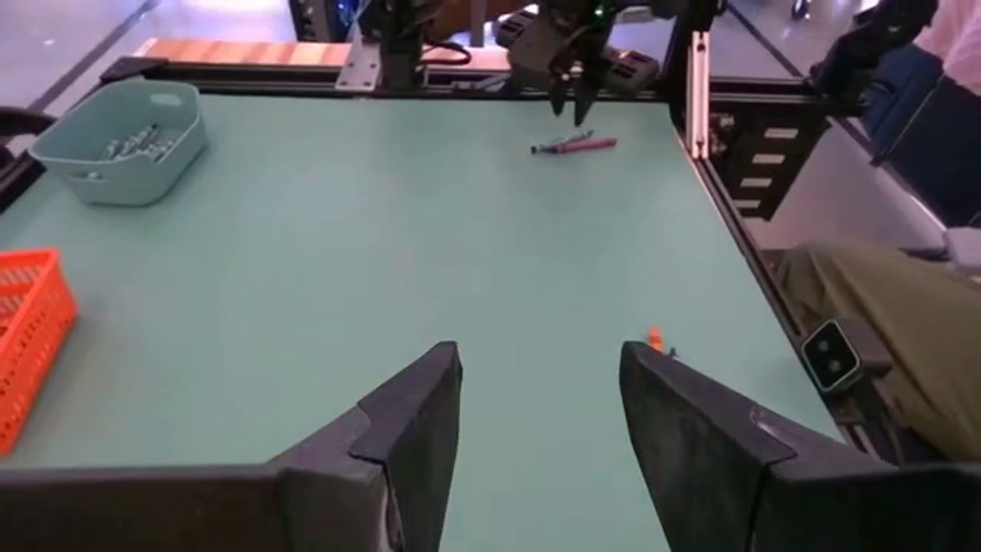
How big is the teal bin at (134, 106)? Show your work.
Physical size ≈ 16.2 cm
Opposite edges: (76, 192), (183, 84)
Size in the image = √((183 - 76)² + (192 - 84)²) = 152 px
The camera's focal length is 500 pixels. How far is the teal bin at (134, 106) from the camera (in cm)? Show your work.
Depth = focal length · physical size / size in the image = 500 · 16.2 / 152 = 53.3 cm
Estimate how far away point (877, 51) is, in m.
0.641
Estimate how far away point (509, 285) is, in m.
0.469
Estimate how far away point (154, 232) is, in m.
0.480
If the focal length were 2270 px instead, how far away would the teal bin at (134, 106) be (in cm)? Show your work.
Depth = focal length · physical size / size in the image = 2270 · 16.2 / 152 = 241.9 cm
